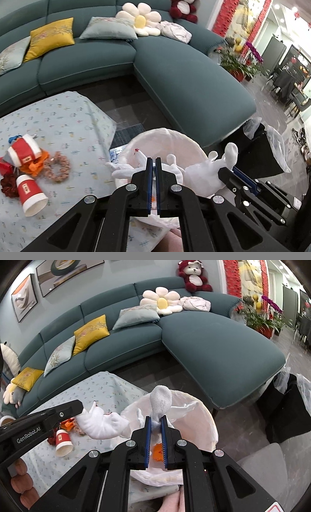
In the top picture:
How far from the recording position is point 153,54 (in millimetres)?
807

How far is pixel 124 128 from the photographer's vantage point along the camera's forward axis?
90.0 cm

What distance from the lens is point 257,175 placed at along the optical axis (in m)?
0.712

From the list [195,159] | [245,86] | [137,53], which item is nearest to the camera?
[195,159]

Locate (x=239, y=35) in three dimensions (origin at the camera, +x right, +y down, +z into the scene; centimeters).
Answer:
(144.3, -154.4, 157.5)

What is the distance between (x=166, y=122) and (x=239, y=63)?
1.404 metres

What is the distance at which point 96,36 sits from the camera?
747 millimetres

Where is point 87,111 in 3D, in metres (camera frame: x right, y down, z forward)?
(-0.212, -0.045, 0.381)

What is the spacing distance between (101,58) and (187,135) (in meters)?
0.701

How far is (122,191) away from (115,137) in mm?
806

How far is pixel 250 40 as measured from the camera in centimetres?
175.5

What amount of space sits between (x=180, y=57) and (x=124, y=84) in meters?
0.567

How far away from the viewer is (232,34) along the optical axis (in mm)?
1503

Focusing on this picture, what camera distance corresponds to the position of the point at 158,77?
0.711m

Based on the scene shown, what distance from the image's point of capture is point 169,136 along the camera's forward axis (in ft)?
1.227

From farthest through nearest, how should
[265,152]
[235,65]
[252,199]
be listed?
[235,65] > [265,152] > [252,199]

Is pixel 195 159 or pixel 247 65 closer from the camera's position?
pixel 195 159

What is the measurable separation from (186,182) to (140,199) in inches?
4.75

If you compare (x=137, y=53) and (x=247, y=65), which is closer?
(x=137, y=53)

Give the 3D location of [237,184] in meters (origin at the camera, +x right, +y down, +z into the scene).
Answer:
(0.094, 0.067, 0.123)

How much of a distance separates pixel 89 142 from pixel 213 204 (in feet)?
1.086

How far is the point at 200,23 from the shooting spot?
1294 millimetres
